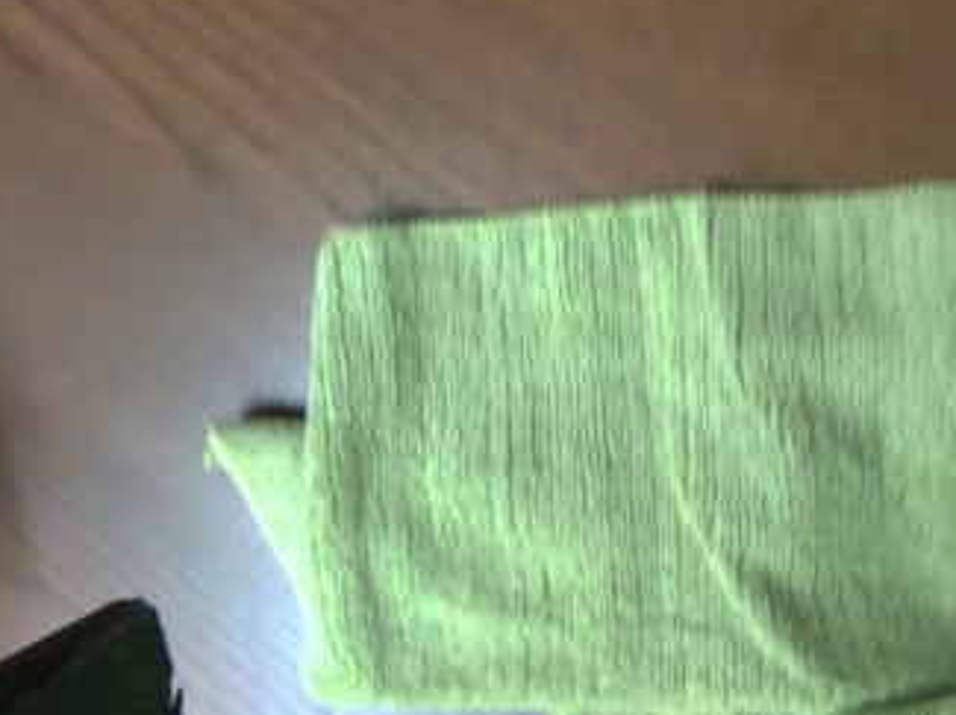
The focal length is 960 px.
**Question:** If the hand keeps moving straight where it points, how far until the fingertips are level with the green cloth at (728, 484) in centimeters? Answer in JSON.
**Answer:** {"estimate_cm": 17.8}

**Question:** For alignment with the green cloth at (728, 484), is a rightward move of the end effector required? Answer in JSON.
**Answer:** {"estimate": true}

